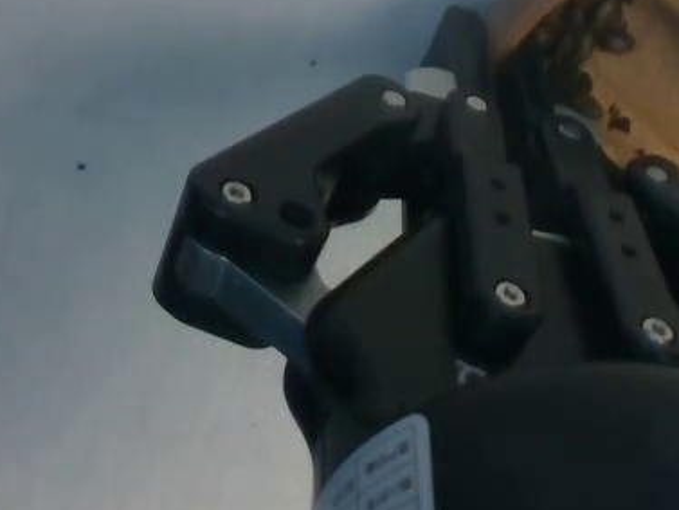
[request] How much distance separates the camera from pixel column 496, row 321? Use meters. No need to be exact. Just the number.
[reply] 0.15
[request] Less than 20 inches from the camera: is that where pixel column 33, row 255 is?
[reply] yep
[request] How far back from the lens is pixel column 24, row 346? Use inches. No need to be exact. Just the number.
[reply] 13
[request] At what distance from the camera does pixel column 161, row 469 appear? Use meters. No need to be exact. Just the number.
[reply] 0.38
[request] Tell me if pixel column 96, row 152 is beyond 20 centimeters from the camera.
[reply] yep
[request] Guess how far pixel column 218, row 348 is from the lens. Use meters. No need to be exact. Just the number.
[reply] 0.35
